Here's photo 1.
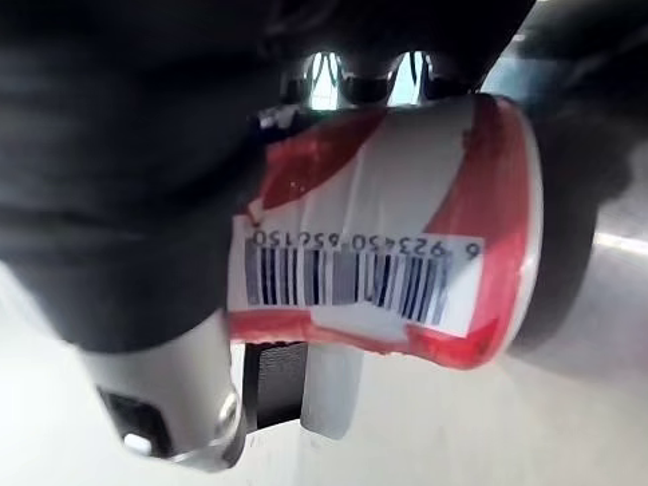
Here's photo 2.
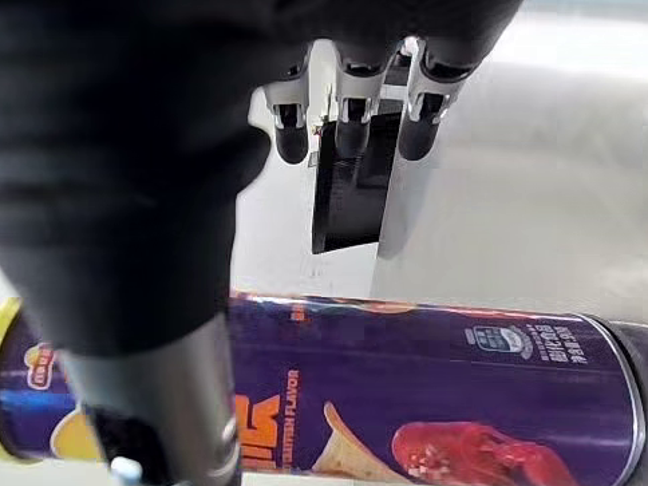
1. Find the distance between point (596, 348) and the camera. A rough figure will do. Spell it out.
twelve centimetres
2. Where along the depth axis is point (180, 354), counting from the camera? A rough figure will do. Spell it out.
six centimetres
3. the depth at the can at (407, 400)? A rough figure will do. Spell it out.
eleven centimetres
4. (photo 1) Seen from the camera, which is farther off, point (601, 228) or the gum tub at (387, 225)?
point (601, 228)
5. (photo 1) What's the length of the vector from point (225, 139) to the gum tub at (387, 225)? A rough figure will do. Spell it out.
five centimetres
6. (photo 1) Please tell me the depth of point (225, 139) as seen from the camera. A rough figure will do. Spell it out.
six centimetres
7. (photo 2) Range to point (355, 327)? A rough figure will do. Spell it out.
twelve centimetres
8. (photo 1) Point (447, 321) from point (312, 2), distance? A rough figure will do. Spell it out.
seven centimetres
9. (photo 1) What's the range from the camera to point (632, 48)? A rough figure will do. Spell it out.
ten centimetres
